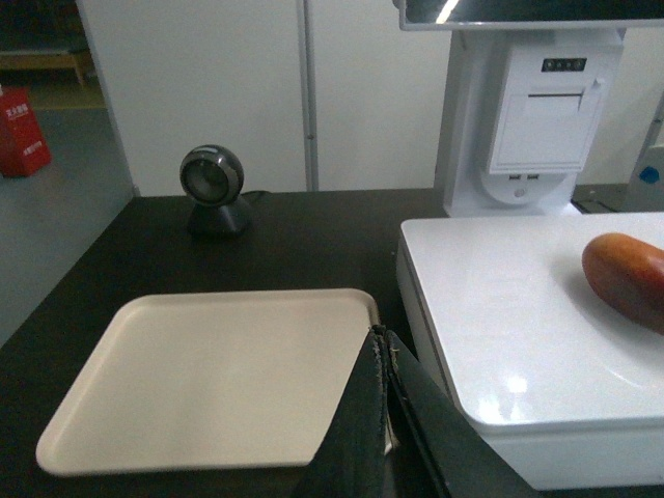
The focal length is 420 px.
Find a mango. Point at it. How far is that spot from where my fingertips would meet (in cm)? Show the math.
Where the fingertips would meet: pixel (379, 352), depth ≈ 10.0 cm
Mango: pixel (629, 278), depth ≈ 32.6 cm
Ahead = object depth - fingertip depth = 32.6 - 10.0 = 22.6 cm
Right of the fingertips ≈ 21.5 cm
Down from the fingertips ≈ -0.7 cm
Straight-line distance = √(ahead² + right² + down²) = √(22.6² + 21.5² + (-0.7)²) = 31.2 cm
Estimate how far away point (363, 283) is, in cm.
53.5
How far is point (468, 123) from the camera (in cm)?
51.6
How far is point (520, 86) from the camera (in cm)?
45.7
